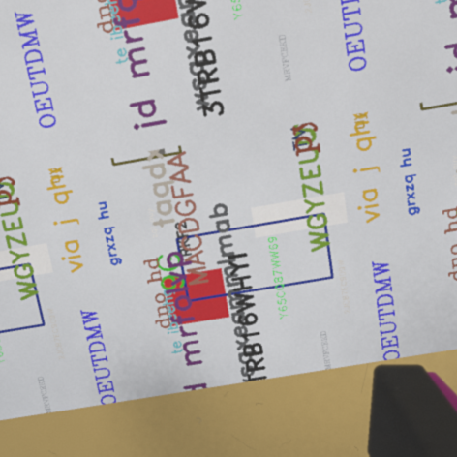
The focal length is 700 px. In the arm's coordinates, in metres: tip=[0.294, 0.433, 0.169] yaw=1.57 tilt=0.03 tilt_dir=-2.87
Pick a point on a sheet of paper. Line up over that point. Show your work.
Sheet of paper: pixel (149, 190)
Spot straight below the gripper: (144, 251)
Error right in the picture ≈ 0.002 m
Error up in the picture ≈ 0.019 m
Picture right, in the arm's axes = (cos(yaw), sin(yaw)) = (cos(1.57), sin(1.57)) = (0.001, 1.000)
Picture up, in the arm's axes = (-sin(yaw), cos(yaw)) = (-1.000, 0.001)
Move = error right · picture right + error up · picture up = 0.002 · (0.001, 1.000) + 0.019 · (-1.000, 0.001) = (-0.019, 0.002) m
Goal = tip + move = (0.294, 0.433) + (-0.019, 0.002) = (0.275, 0.435) m
Length of the move = √((-0.019)² + 0.002²) = 0.019 m
Lined up before the move (within 0.02 m)? 0.019 < 0.02, so yes
